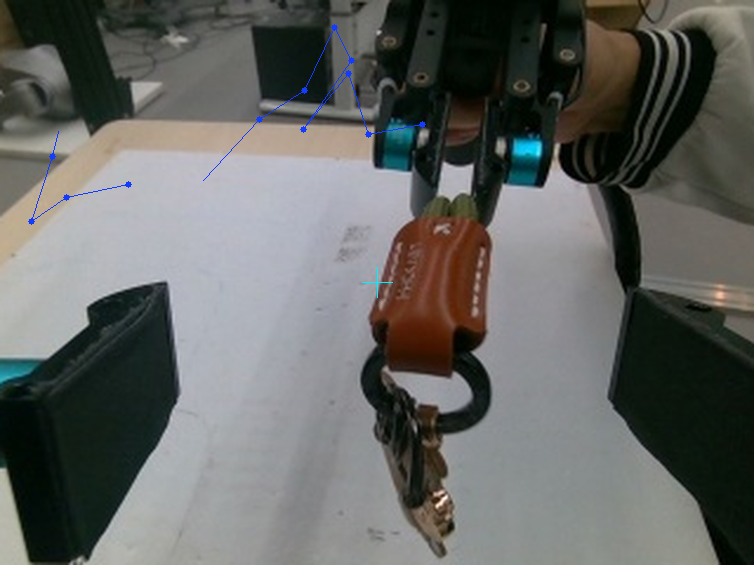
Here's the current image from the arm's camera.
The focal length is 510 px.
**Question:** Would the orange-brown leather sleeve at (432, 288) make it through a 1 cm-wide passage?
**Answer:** No

